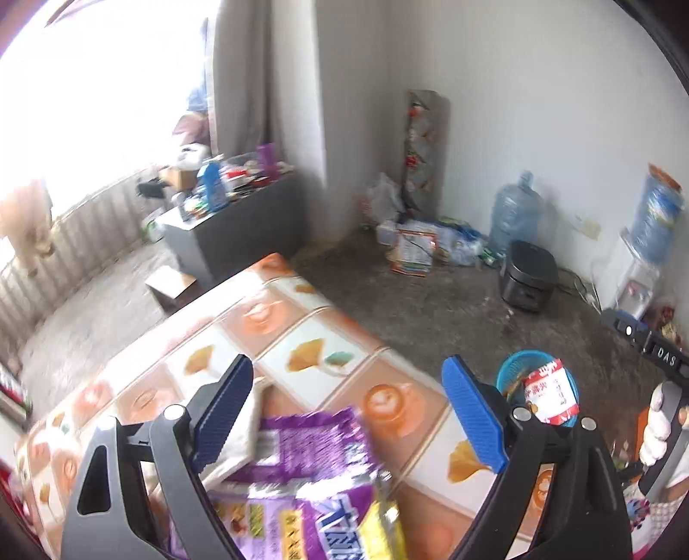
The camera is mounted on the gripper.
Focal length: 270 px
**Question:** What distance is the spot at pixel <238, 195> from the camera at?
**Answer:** 93.9 centimeters

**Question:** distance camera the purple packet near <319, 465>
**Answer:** 19.3 centimeters

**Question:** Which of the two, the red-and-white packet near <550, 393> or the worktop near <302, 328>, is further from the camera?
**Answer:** The red-and-white packet

